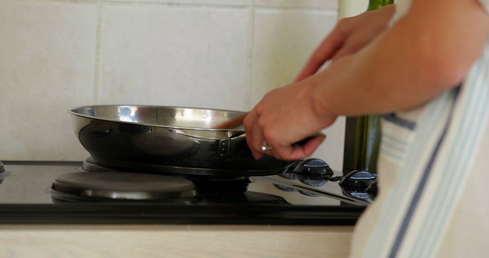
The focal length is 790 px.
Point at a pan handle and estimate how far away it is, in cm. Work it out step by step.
Position in the image: (242, 147)
Endpoints: (219, 148), (323, 135)
Size in pixels = √((323 - 219)² + (148 - 135)²) = 105 px
True size ≈ 12.4 cm
Depth = focal length · true size / size in pixels = 790 · 12.4 / 105 = 93.3 cm
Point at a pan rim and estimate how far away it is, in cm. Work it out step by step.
Position in the image: (154, 124)
Endpoints: (69, 110), (243, 130)
Size in pixels = √((243 - 69)² + (130 - 110)²) = 175 px
True size ≈ 22.4 cm
Depth = focal length · true size / size in pixels = 790 · 22.4 / 175 = 101.1 cm
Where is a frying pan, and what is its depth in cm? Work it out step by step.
Position in the image: (168, 138)
Endpoints: (72, 122), (289, 161)
Size in pixels = √((289 - 72)² + (161 - 122)²) = 220 px
True size ≈ 26.5 cm
Depth = focal length · true size / size in pixels = 790 · 26.5 / 220 = 95.2 cm
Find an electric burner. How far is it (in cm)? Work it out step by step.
Position in the image: (177, 169)
Endpoints: (83, 164), (281, 172)
Size in pixels = √((281 - 83)² + (172 - 164)²) = 198 px
True size ≈ 24.2 cm
Depth = focal length · true size / size in pixels = 790 · 24.2 / 198 = 96.6 cm
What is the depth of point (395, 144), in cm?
73.7
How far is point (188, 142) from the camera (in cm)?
91.8
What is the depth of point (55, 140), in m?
1.296
